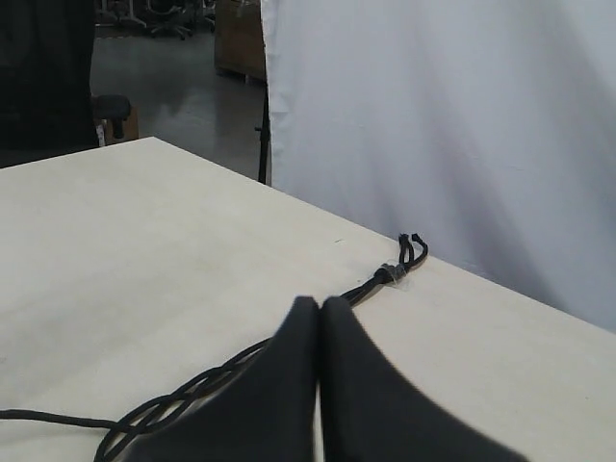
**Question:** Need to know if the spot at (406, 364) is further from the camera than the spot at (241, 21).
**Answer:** Nope.

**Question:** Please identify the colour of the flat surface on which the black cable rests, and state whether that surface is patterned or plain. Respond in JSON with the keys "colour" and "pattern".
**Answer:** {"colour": "pale beige", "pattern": "plain"}

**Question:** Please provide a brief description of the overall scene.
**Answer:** A black cable lies across a pale, flat surface, with the dark tips of a gripper visible at the bottom of the view. A white sheet hangs behind the surface on the right. To the left of the sheet, a dim area with a grey floor and dark furniture can be seen.

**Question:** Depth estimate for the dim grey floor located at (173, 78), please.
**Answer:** 15.0 feet.

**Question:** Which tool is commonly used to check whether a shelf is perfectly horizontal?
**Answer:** A spirit level

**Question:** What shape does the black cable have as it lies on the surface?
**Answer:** The cable is long and thin, and it lies in a gently curving line.

